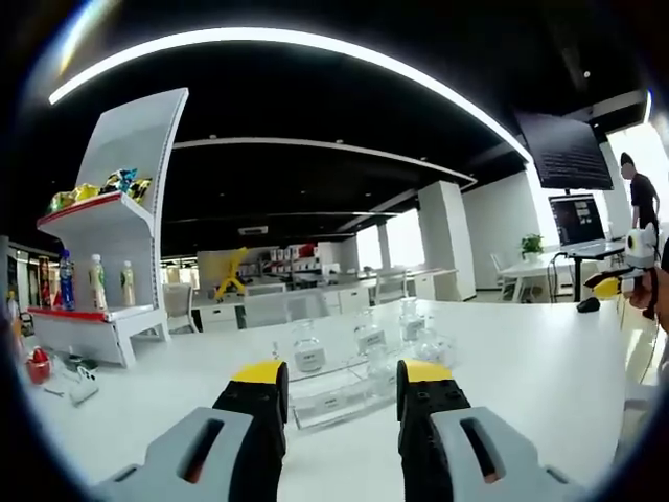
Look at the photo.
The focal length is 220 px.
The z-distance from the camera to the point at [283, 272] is 5.14m.
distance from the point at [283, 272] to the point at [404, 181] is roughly 3.43m
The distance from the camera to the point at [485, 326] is 0.55m.
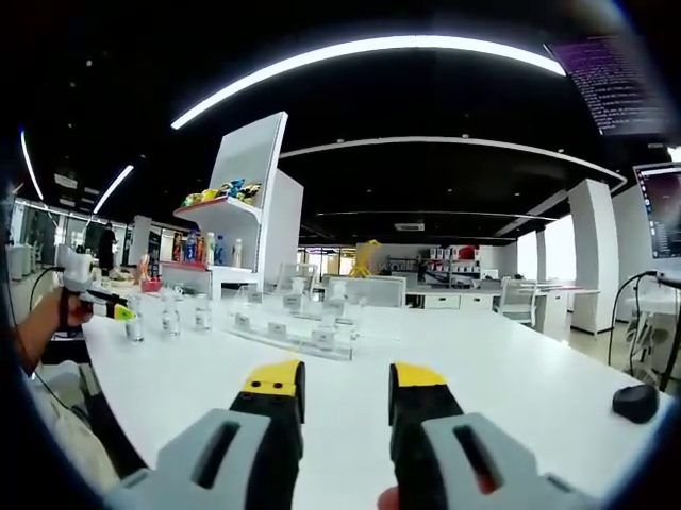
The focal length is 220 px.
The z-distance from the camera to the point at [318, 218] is 5.63m.
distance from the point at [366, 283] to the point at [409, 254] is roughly 4.67m
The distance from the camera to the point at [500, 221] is 4.89m.
